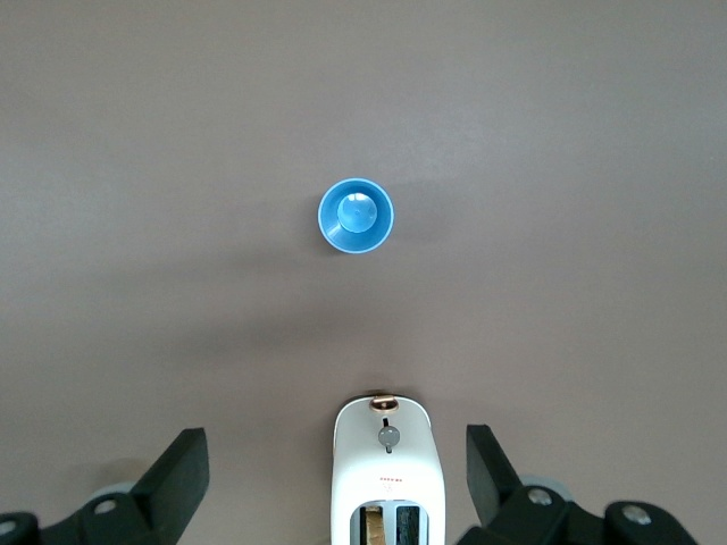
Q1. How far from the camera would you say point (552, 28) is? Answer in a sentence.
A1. Point (552, 28) lies at roughly 543 mm from the camera.

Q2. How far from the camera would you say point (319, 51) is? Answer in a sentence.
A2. Point (319, 51) lies at roughly 551 mm from the camera.

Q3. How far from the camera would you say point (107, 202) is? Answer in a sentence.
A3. Point (107, 202) lies at roughly 587 mm from the camera.

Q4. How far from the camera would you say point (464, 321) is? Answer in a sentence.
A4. Point (464, 321) lies at roughly 615 mm from the camera.

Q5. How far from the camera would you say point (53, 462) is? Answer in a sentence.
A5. Point (53, 462) lies at roughly 662 mm from the camera.

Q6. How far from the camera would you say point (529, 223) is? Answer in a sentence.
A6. Point (529, 223) lies at roughly 589 mm from the camera.

